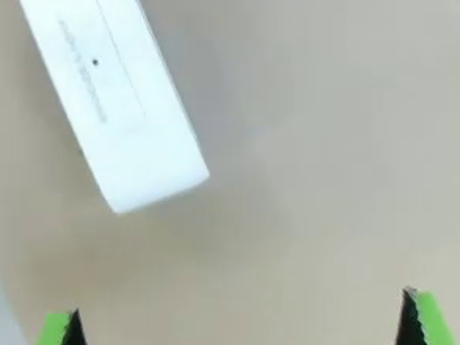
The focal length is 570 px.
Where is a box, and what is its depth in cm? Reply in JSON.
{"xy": [105, 61], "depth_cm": 24.2}
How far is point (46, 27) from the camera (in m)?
0.239
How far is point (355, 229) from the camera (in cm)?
33.4
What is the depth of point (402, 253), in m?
0.338
